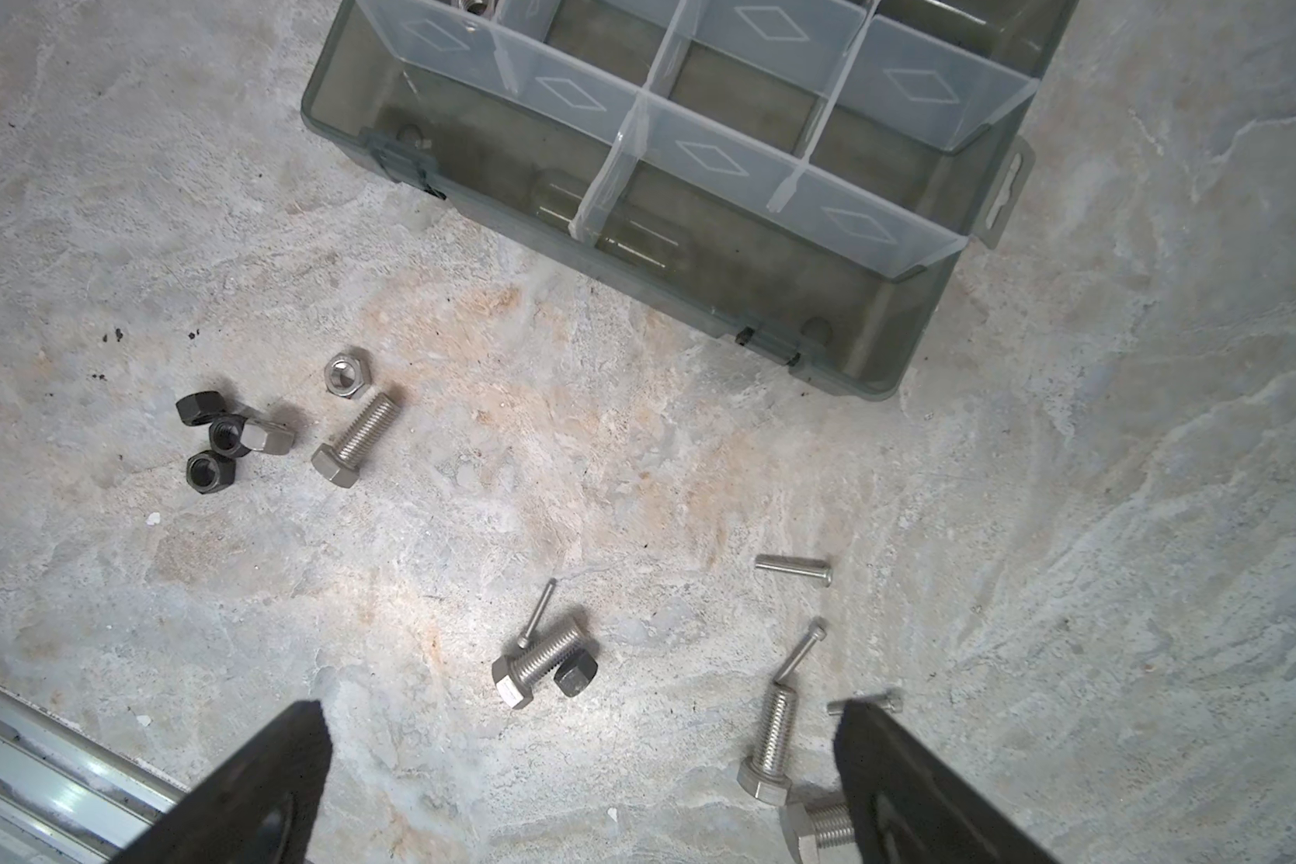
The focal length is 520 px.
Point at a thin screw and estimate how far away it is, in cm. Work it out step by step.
Position in the image: (783, 564)
Opposite edges: (756, 556), (831, 575)
Size in pixels = √((831 - 756)² + (575 - 556)²) = 77 px
Actual size ≈ 3.8 cm
Distance from the camera = focal length · actual size / size in pixels = 520 · 3.8 / 77 = 25.7 cm
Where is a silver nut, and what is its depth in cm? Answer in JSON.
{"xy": [327, 464], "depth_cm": 27.2}
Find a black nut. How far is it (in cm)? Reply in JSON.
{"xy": [208, 467], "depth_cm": 30.0}
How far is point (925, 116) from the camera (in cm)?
25.0
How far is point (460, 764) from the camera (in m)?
0.290
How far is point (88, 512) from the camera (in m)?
0.311
